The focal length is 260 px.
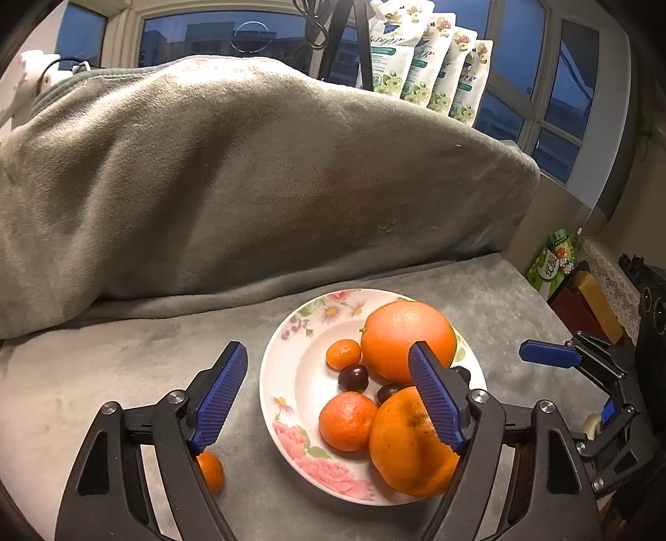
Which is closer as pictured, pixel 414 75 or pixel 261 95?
pixel 261 95

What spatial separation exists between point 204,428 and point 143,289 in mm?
188

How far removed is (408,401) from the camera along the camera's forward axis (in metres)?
0.121

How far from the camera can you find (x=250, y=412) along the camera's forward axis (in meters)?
0.158

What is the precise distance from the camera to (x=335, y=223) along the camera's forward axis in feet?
0.736

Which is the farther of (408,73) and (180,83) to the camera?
(408,73)

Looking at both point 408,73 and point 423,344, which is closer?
point 423,344

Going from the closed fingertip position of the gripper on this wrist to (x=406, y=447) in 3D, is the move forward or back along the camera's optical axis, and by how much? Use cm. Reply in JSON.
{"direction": "back", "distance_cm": 3.2}

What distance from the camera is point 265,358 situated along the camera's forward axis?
0.528 feet

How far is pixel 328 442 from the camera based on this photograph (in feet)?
0.448

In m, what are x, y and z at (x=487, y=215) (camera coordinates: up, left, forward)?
(0.090, -0.236, 0.316)

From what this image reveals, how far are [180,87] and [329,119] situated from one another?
0.106m

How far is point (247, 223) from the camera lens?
0.615 feet

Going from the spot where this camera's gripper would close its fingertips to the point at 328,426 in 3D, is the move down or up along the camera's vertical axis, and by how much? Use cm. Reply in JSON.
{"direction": "down", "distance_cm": 5.7}

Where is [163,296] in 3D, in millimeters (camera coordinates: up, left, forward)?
(-19, 157, 208)

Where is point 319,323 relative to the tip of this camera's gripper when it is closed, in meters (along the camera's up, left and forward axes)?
(-0.003, 0.007, 0.073)

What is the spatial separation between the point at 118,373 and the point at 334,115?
26.0 cm

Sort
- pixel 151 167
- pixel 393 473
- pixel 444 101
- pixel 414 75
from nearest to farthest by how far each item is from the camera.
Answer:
pixel 393 473, pixel 151 167, pixel 414 75, pixel 444 101

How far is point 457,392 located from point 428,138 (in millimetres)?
214

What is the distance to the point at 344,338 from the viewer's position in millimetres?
209

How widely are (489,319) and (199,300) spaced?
327 mm

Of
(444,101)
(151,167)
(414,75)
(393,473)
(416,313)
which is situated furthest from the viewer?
(444,101)

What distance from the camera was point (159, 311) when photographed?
19.8 cm

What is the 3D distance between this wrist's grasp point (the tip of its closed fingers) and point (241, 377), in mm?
48

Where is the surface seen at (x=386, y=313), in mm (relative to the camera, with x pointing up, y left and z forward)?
(-26, -42, 176)

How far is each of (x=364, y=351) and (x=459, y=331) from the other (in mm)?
136

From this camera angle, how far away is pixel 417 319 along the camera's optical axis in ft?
0.547
